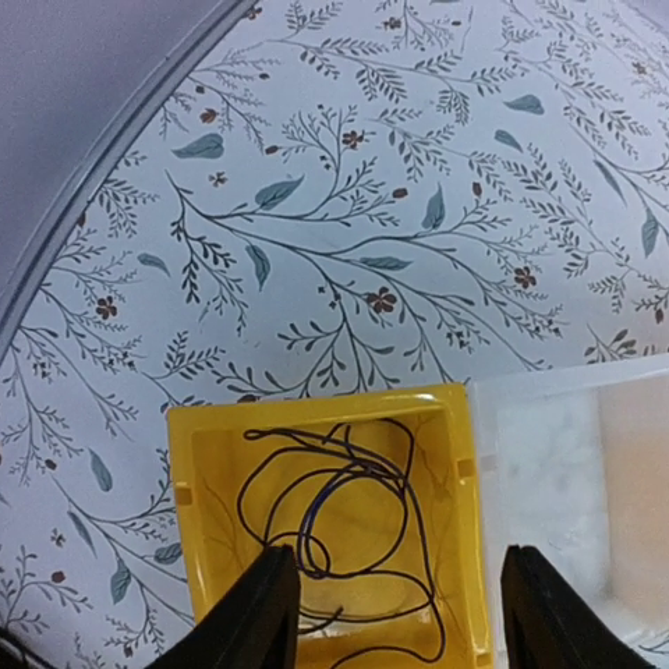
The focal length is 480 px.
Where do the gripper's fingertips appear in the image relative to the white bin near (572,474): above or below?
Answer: Below
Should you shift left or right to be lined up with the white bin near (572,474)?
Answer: Right
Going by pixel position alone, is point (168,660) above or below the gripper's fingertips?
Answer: Below
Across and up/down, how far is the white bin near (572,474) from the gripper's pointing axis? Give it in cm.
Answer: 10.4 cm to the right, 10.8 cm down
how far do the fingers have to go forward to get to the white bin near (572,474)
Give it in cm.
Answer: 14.1 cm
